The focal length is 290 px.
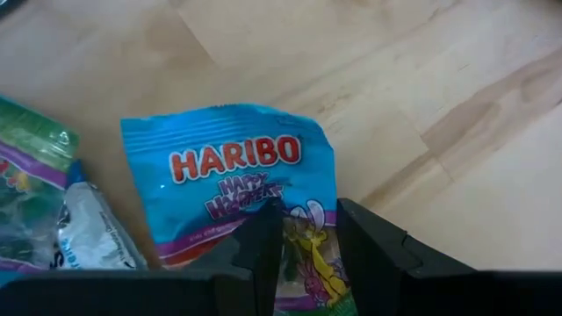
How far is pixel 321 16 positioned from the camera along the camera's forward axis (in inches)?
4.18

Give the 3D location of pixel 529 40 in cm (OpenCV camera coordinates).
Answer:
(9.3, -4.5, 10.6)

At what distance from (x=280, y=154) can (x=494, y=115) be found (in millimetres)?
83

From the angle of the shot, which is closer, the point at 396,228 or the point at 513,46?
the point at 396,228

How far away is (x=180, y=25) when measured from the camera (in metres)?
0.106

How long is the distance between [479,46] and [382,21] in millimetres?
38

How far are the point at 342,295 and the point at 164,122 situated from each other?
89 mm

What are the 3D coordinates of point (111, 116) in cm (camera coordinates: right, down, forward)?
(-6.5, -1.7, 10.6)

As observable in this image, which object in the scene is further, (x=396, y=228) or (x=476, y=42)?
(x=476, y=42)

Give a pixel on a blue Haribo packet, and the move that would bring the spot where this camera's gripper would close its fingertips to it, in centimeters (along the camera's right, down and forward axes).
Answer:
(233, 171), offset (-2.7, -1.5, -1.2)

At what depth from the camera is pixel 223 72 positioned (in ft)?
0.349

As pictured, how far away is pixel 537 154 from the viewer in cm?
10.6

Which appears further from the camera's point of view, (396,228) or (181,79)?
(181,79)

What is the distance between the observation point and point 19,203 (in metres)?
0.098

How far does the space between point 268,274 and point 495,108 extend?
0.103 metres

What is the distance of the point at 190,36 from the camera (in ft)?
0.348

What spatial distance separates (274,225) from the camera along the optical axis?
83 millimetres

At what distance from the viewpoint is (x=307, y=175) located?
0.326ft
